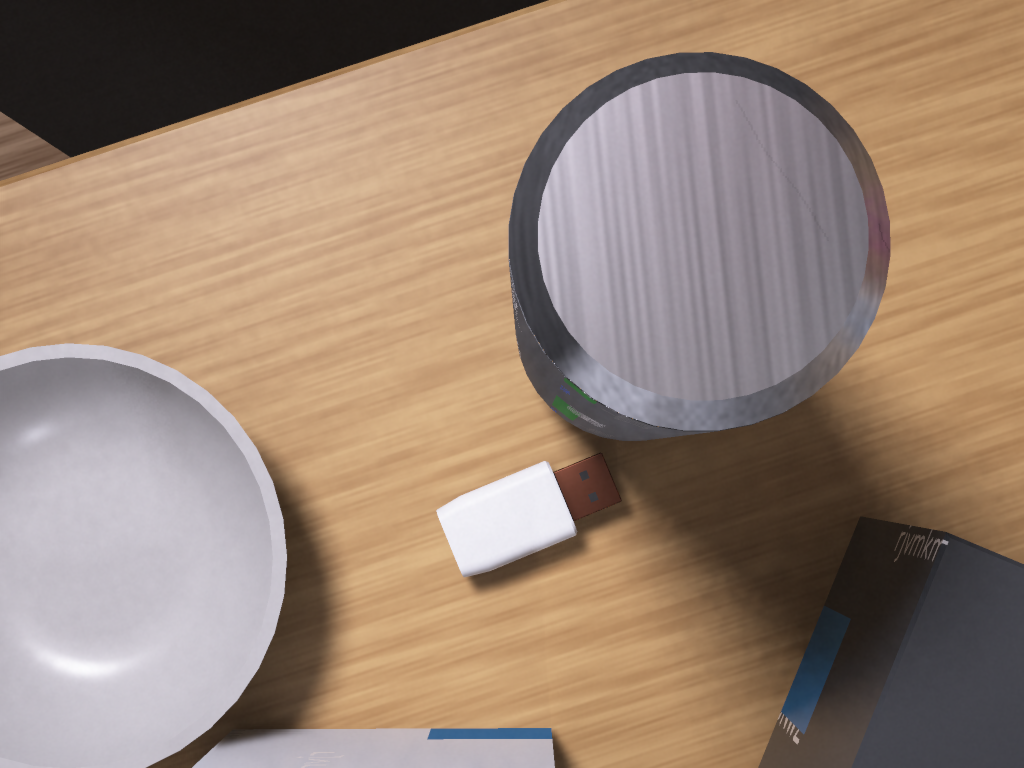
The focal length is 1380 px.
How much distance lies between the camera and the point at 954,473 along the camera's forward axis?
1.047 feet

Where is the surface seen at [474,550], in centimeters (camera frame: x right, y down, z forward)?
(-0.8, 3.7, 31.0)

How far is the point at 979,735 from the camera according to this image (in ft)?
0.820

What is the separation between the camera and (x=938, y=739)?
0.250 meters

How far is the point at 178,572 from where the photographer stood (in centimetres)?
31.6

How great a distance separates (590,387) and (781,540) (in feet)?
0.469

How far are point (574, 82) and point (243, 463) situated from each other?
11.7 cm

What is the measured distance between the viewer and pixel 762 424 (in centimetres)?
32.0

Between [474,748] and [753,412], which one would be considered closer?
[753,412]

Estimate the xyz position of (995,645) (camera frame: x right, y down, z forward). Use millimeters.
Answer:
(88, 47, 251)

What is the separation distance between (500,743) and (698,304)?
0.478 feet

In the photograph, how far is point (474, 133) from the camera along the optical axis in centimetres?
32.5

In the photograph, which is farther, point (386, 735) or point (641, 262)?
point (386, 735)

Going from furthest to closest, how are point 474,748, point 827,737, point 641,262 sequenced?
point 474,748
point 827,737
point 641,262

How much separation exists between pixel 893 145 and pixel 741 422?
0.157 m

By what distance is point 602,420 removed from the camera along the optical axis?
9.07 inches

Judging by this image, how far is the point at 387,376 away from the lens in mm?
322
